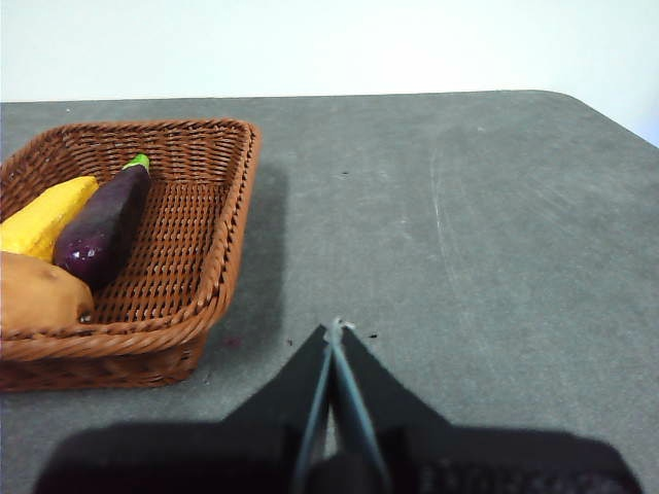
Looking at this photo, what's the depth of the surface at (456, 280)? Roughly is fine.
=> 34 centimeters
How far away does the surface at (583, 451) sit from the point where this was shot? Roughly is fine.
=> 6 centimeters
Camera-wise, the surface at (476, 217) or the surface at (205, 398), which is closer?
=> the surface at (205, 398)
What is the Euclidean distance between the surface at (205, 398) and the surface at (5, 331)? Roughly is fine.
=> 10 centimeters
how far is the surface at (476, 217) from the surface at (456, 280) in real life
Roughly is fine.
=> 10 centimeters
Compute the depth of the surface at (5, 331) in camera coordinates. Roughly is fine.
=> 22 centimeters
What distance separates the surface at (303, 254) from the surface at (583, 451)? Roughly is fine.
=> 32 centimeters
